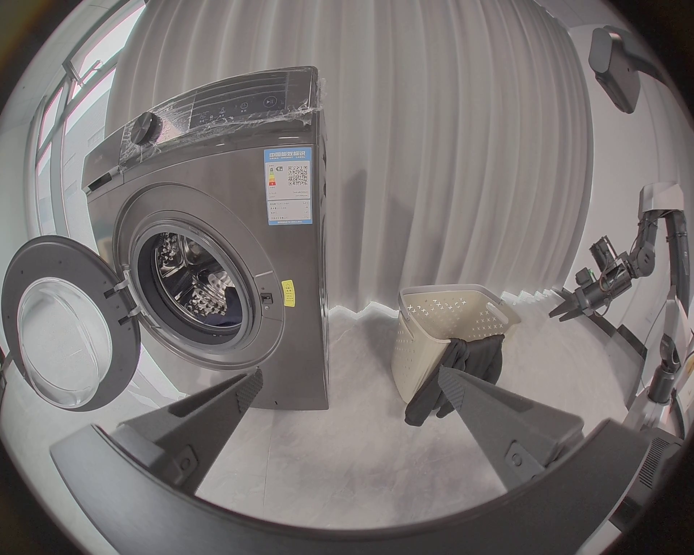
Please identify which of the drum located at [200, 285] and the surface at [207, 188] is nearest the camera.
The surface at [207, 188].

